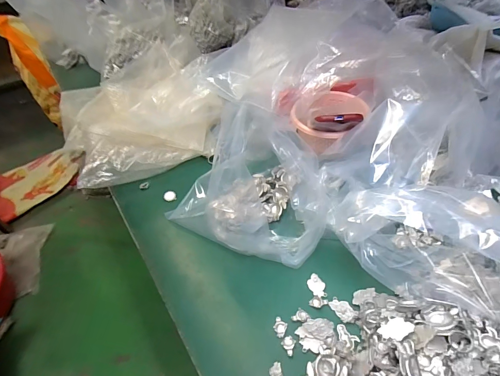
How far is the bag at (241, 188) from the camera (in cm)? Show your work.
Edges: (197, 178), (320, 240)
Real size ≈ 23.7 cm
Apparent size = √((320 - 197)² + (240 - 178)²) = 138 px
Focal length ≈ 320 px
Depth = focal length × real size / apparent size = 320 × 23.7 / 138 = 55.0 cm
